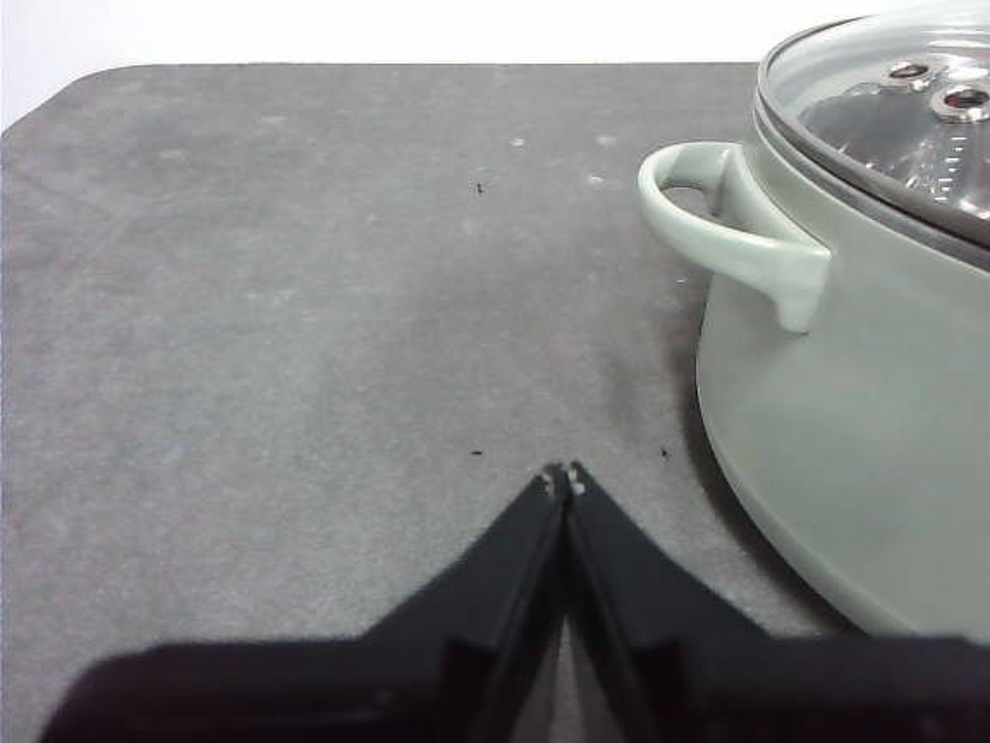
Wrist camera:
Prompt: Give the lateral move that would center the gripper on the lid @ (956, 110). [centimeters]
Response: 14.4 right

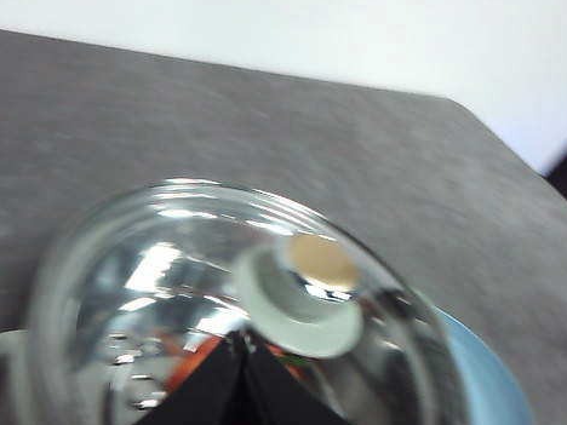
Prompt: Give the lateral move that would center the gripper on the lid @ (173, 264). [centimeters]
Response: 4.2 left

